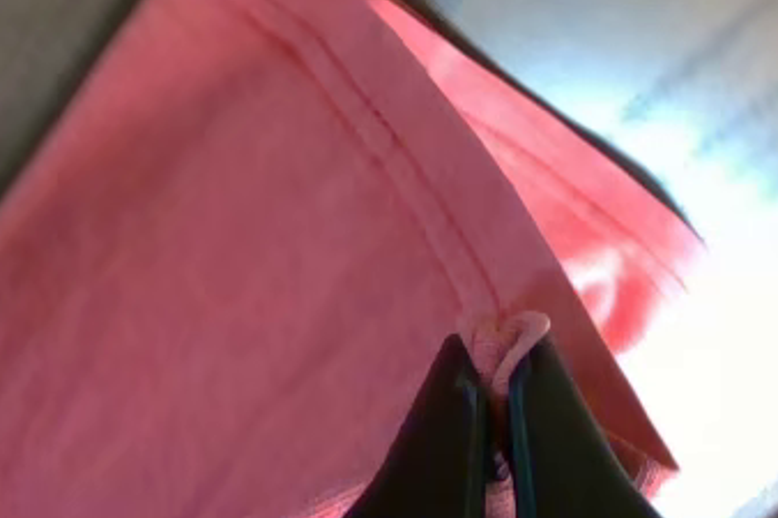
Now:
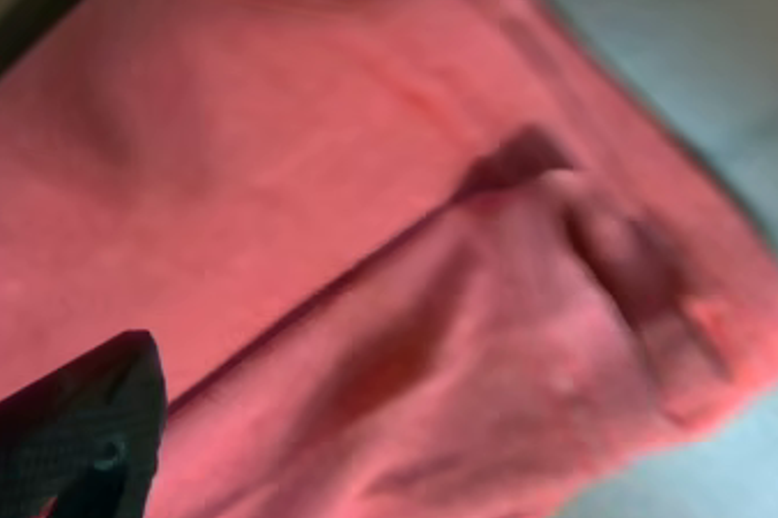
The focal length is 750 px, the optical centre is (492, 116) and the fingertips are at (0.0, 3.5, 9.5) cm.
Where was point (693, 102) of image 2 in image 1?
[583, 93]
